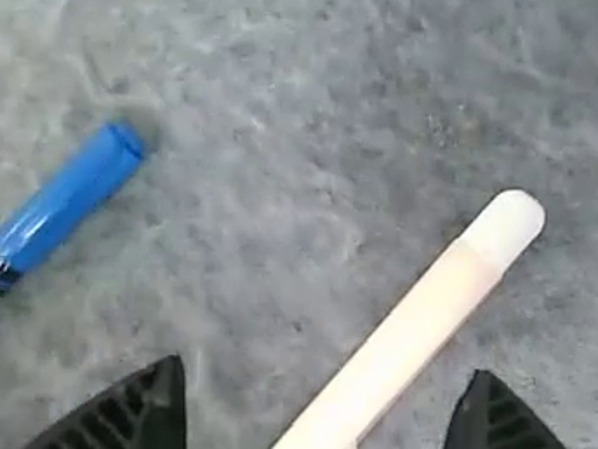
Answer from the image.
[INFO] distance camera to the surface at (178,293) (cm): 18.3
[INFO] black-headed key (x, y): not found
